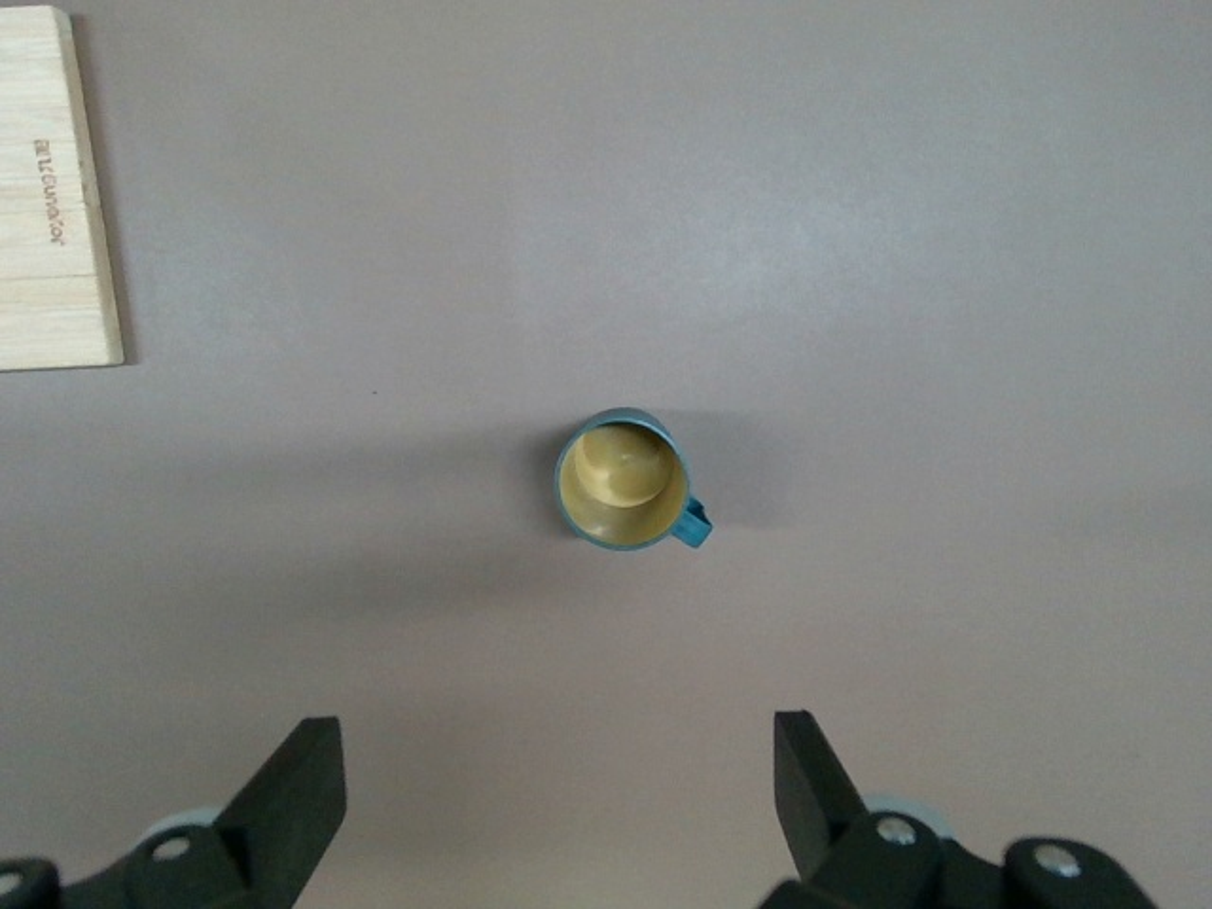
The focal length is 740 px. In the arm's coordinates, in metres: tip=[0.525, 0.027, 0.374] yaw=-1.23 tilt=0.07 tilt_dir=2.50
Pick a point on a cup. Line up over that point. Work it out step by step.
Cup: at (625, 497)
Spot straight below the gripper: (621, 458)
Error right in the image ≈ 0.003 m
Error up in the image ≈ -0.029 m
Image right, in the arm's axes = (cos(yaw), sin(yaw)) = (cos(-1.23), sin(-1.23)) = (0.334, -0.942)
Image up, in the arm's axes = (-sin(yaw), cos(yaw)) = (0.942, 0.334)
Move = error right * image right + error up * image up = 0.003 * (0.334, -0.942) + (-0.029) * (0.942, 0.334) = (-0.026, -0.013) m
Goal = tip + move = (0.525, 0.027) + (-0.026, -0.013) = (0.499, 0.014) m
Distance to move = sqrt((-0.026)^2 + (-0.013)^2) = 0.029 m
Already lined up (within 0.02 m)? 0.029 >= 0.02, so no
